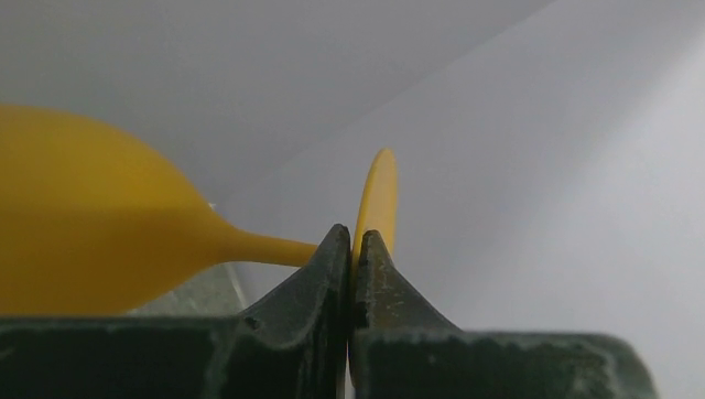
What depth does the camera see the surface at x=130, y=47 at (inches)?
~15.9 in.

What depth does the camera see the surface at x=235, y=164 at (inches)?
~30.5 in.

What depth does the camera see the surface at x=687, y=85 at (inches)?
~25.3 in.

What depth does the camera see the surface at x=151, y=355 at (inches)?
~1.3 in.

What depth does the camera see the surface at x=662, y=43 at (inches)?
~25.6 in.

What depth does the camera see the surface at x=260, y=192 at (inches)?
~35.3 in.

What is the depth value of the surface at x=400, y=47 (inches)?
~25.0 in.

